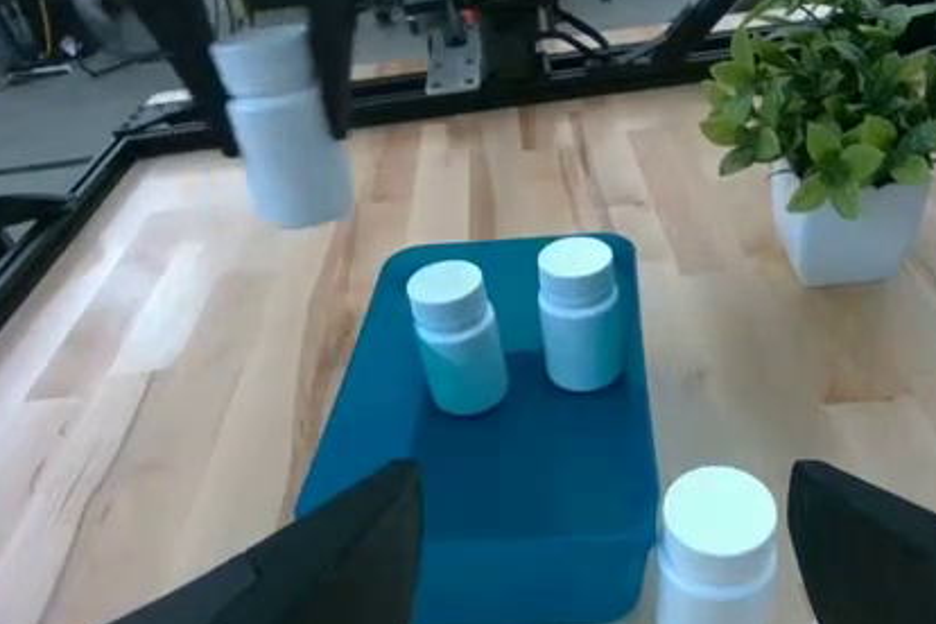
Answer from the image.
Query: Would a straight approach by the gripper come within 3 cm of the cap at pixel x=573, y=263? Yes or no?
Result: Yes.
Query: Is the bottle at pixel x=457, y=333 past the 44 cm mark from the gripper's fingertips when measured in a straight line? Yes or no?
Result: No.
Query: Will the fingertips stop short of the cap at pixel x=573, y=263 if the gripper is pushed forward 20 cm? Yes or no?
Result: Yes.
